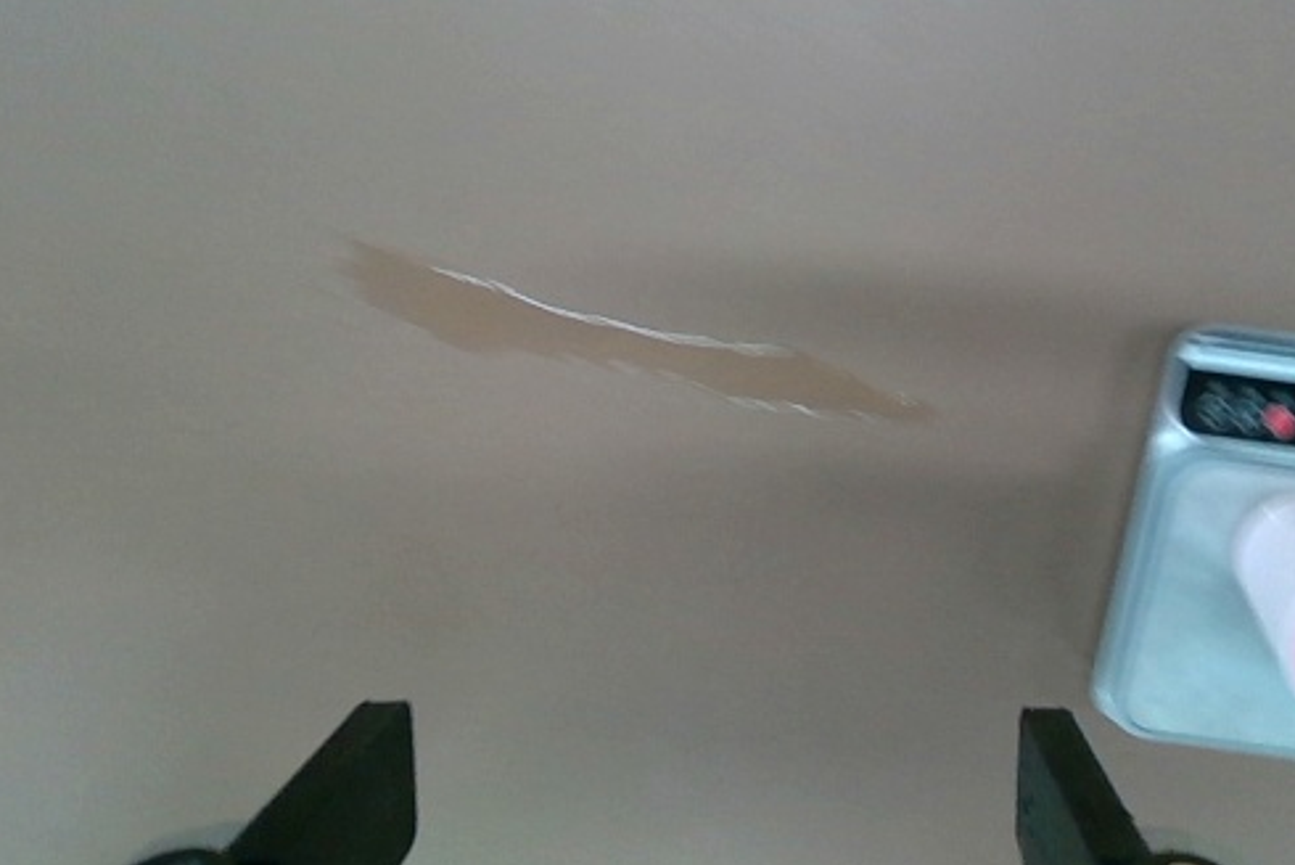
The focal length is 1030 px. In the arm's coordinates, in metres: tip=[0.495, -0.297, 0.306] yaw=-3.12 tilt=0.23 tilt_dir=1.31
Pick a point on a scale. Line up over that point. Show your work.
Scale: pixel (1214, 609)
Where the gripper would land: (804, 269)
Gap right in the image ~ 0.186 m
Gap up in the image ~ -0.151 m
Image right, in the arm's axes = (cos(yaw), sin(yaw)) = (cos(-3.12), sin(-3.12)) = (-1.000, -0.022)
Image up, in the arm's axes = (-sin(yaw), cos(yaw)) = (0.022, -1.000)
Move = gap right * image right + gap up * image up = 0.186 * (-1.000, -0.022) + (-0.151) * (0.022, -1.000) = (-0.189, 0.147) m
Goal = tip + move = (0.495, -0.297) + (-0.189, 0.147) = (0.306, -0.150) m
Length of the move = sqrt((-0.189)**2 + 0.147**2) = 0.239 m
Lined up already (within 0.02 m)? 0.239 >= 0.02, so no
